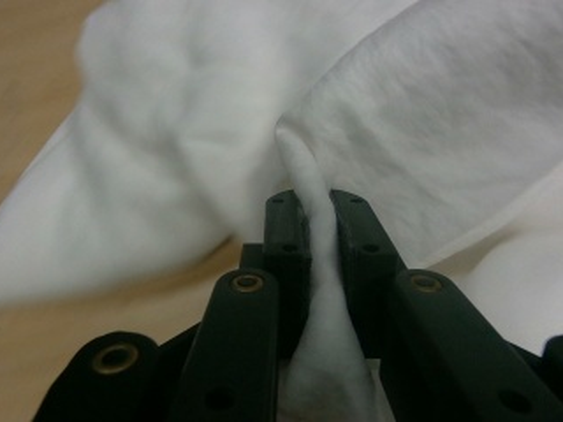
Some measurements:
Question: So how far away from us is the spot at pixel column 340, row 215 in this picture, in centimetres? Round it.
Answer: Estimated at 10cm.

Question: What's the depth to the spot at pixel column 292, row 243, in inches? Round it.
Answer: Depth: 3in.

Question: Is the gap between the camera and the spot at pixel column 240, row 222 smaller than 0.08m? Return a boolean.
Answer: False

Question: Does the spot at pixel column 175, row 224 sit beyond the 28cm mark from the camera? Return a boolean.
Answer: False

